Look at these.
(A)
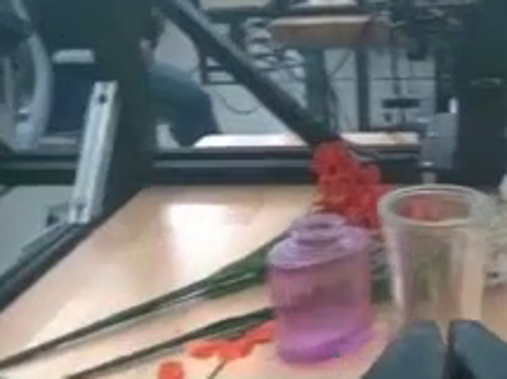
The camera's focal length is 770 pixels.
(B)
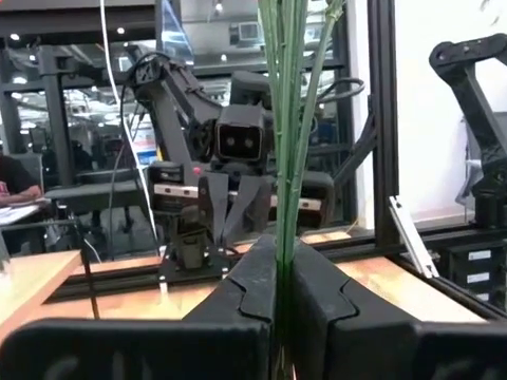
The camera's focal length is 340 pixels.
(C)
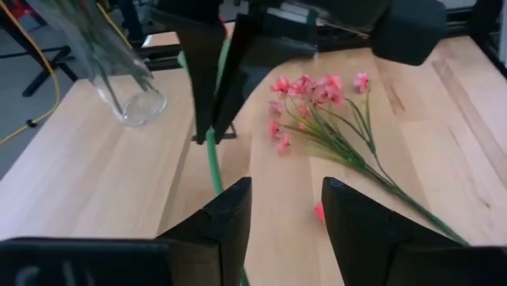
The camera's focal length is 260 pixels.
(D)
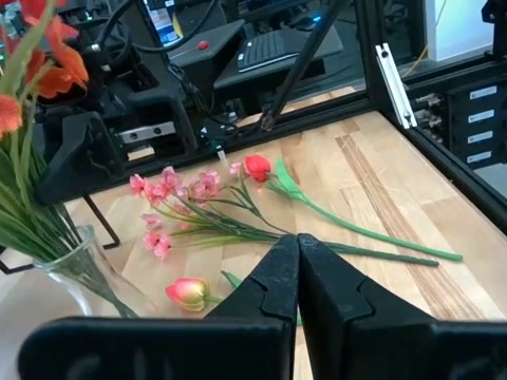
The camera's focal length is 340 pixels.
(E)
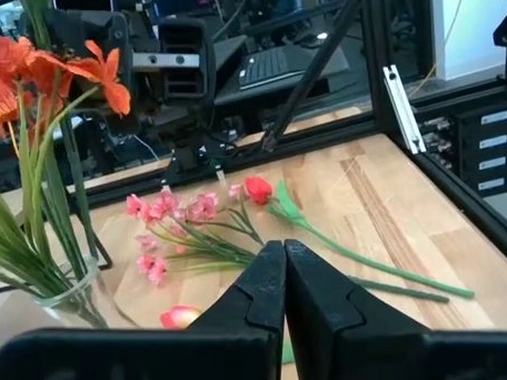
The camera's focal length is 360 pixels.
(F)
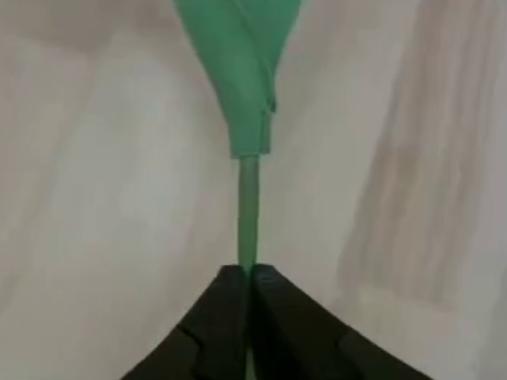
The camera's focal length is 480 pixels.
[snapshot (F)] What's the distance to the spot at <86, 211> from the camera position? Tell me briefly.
About 14.5 cm.

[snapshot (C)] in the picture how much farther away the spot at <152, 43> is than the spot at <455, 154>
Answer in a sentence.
I'd say 26.1 cm.

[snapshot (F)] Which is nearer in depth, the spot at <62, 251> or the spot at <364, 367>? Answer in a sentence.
It looks like the spot at <364, 367> is nearer.

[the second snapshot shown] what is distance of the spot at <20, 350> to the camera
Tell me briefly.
3.6 cm from the camera.

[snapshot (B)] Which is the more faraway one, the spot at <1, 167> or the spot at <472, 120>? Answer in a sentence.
The spot at <1, 167> is further away.

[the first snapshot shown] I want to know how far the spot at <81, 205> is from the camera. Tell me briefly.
Somewhere near 72.4 cm.

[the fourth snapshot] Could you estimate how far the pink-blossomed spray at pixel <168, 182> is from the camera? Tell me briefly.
Roughly 47.6 cm.

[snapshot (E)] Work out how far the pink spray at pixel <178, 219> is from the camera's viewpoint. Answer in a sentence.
I'd say 48.1 cm.

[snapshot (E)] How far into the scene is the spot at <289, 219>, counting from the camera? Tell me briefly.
Roughly 47.0 cm from the viewpoint.

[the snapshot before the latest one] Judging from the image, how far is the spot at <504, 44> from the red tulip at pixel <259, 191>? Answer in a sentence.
The distance is about 48.5 cm.

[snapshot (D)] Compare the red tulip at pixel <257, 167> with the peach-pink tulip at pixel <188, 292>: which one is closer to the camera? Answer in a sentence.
The peach-pink tulip is in front.

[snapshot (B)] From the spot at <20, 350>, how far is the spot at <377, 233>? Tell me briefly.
Somewhere around 66.2 cm.

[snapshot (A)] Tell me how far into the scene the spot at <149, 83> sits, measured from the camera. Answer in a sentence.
It's 79.0 cm away.

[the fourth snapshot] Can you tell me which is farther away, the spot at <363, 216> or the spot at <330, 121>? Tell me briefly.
Looks like the spot at <330, 121>.

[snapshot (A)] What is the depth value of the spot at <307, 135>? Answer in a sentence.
It's about 74.2 cm away.

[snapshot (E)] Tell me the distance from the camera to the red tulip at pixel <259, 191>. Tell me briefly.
About 52.8 cm.

